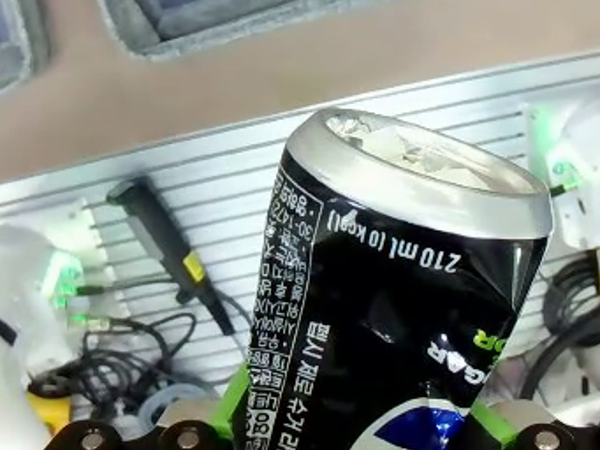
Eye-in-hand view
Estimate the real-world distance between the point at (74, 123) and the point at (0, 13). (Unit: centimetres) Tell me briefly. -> I get 13.3 cm.
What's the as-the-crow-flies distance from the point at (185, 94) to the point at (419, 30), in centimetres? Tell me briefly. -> ~23.4 cm
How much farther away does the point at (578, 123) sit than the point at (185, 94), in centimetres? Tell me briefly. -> 17.0 cm farther.
